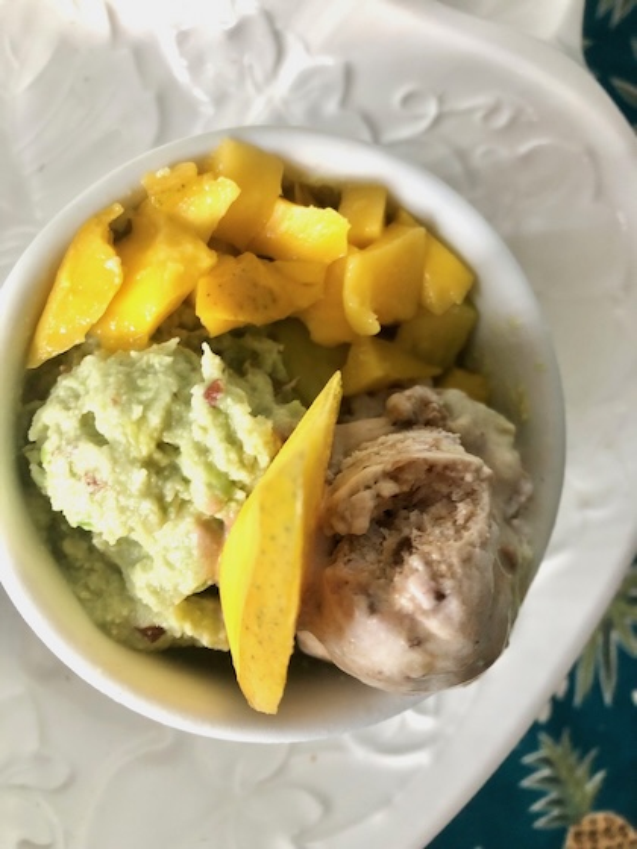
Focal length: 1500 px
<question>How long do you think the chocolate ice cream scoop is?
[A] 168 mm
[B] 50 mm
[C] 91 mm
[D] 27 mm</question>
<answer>[B] 50 mm</answer>
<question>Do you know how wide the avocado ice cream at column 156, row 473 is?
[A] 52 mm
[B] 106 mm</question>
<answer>[A] 52 mm</answer>
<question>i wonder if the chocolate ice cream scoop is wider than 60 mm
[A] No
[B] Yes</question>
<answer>[A] No</answer>
